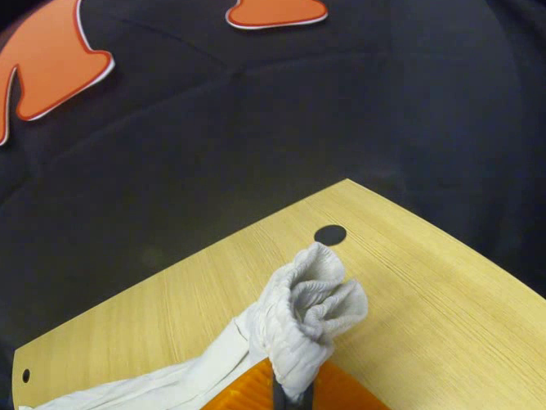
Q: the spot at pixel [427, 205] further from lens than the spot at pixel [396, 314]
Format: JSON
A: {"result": true}
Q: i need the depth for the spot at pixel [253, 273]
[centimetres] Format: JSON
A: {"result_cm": 38.1}
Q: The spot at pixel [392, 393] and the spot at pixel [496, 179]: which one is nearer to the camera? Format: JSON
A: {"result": "spot at pixel [392, 393]"}
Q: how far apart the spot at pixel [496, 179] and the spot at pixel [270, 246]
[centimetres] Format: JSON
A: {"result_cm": 53.6}
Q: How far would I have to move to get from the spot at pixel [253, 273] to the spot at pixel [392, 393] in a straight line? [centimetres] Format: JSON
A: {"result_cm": 27.0}
